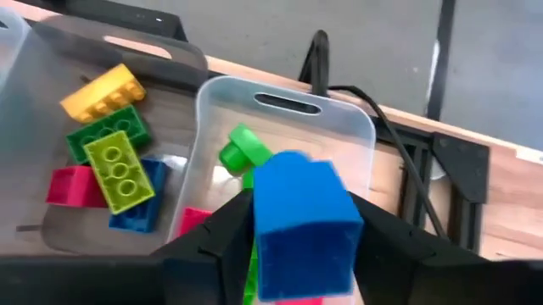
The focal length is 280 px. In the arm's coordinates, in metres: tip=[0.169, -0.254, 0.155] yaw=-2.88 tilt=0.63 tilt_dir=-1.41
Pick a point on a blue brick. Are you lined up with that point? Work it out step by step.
Blue brick: at (301, 224)
Going straight down, the gripper lands at: (298, 200)
Error right in the image ≈ -0.005 m
Error up in the image ≈ -0.010 m
Image right, in the arm's axes = (cos(yaw), sin(yaw)) = (cos(-2.88), sin(-2.88)) = (-0.966, -0.259)
Image up, in the arm's axes = (-sin(yaw), cos(yaw)) = (0.259, -0.966)
Move = error right × image right + error up × image up = -0.005 × (-0.966, -0.259) + (-0.010) × (0.259, -0.966) = (0.002, 0.011) m
New position = tip + move = (0.169, -0.254) + (0.002, 0.011) = (0.171, -0.243) m
Length of the move = √(0.002² + 0.011²) = 0.011 m
Lined up (within 0.02 m)? 0.011 < 0.02, so yes
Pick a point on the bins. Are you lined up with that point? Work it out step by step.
Bins: at (288, 119)
Going straight down, the gripper lands at: (298, 200)
Error right in the image ≈ 0.016 m (as if seen from straight overhead; perspective puts the point's pixel left of the landing spot)
Error up in the image ≈ 0.094 m
Image right, in the arm's axes = (cos(yaw), sin(yaw)) = (cos(-2.88), sin(-2.88)) = (-0.966, -0.259)
Image up, in the arm's axes = (-sin(yaw), cos(yaw)) = (0.259, -0.966)
Move = error right × image right + error up × image up = 0.016 × (-0.966, -0.259) + 0.094 × (0.259, -0.966) = (0.009, -0.095) m
New position = tip + move = (0.169, -0.254) + (0.009, -0.095) = (0.178, -0.349) m
Length of the move = √(0.009² + (-0.095)²) = 0.095 m
Lined up (within 0.02 m)? 0.095 ≥ 0.02, so no
